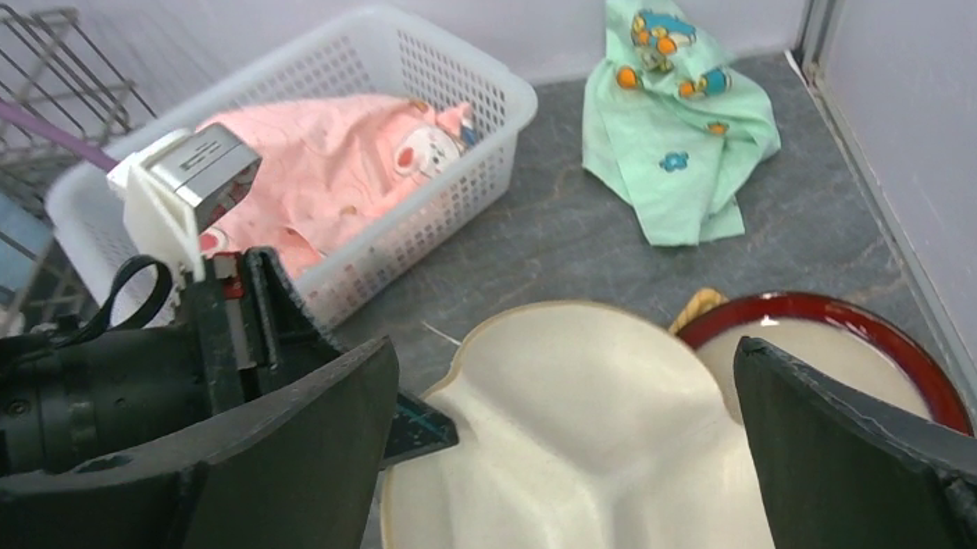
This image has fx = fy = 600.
Prompt: The cream divided plate @ [584, 513] is how far from the camera in cm? No need to be exact. Tell me briefly.
Response: The cream divided plate @ [584, 513] appears at a camera distance of 29 cm.

